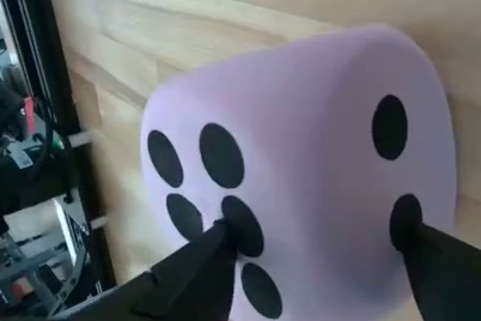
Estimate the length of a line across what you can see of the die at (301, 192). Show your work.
Physical size: about 10.0 cm
Opposite edges: (163, 227), (455, 154)
Apparent size = sqrt((455 - 163)^2 + (227 - 154)^2) = 301 px
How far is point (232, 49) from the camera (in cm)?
19.6
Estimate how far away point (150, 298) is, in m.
0.064
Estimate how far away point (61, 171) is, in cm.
41.1
